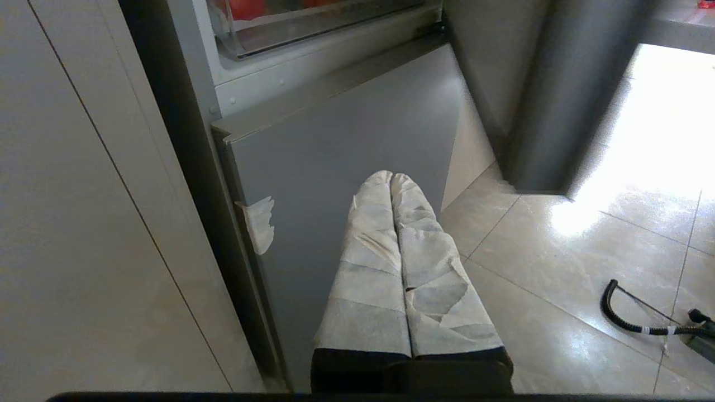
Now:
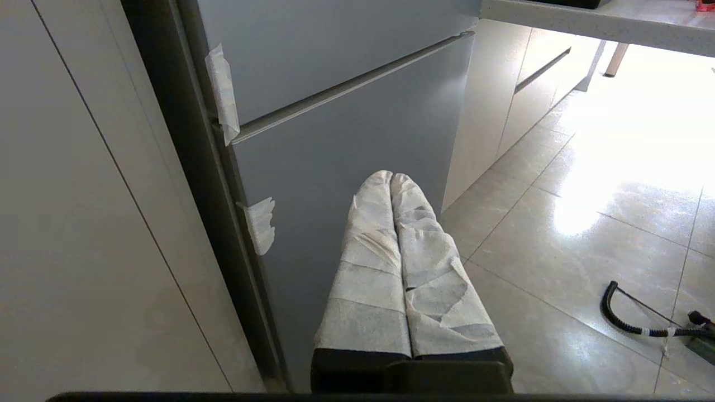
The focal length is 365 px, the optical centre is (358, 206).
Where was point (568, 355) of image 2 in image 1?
[568, 353]
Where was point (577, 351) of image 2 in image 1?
[577, 349]
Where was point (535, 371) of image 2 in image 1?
[535, 369]
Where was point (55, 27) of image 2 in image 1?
[51, 27]
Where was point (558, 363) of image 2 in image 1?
[558, 362]
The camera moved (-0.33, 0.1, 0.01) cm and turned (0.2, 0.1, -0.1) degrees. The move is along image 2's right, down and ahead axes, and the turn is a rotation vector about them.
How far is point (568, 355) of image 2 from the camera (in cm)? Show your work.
Same point in image 1: (568, 353)
Lens distortion: small
With the camera's turn undone = (568, 353) rotated by (-0.2, -0.1, 0.1) degrees = (567, 355)
Disparity in x = 567 − 568 = -1 px, too small to triangulate
Depth by eye ≈ 99.9 cm
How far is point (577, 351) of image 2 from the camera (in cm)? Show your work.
Same point in image 1: (577, 349)
Lens distortion: small
With the camera's turn undone = (577, 349) rotated by (-0.2, -0.1, 0.1) degrees = (576, 351)
Disparity in x = 576 − 577 = -1 px, too small to triangulate
Depth by eye ≈ 100.9 cm
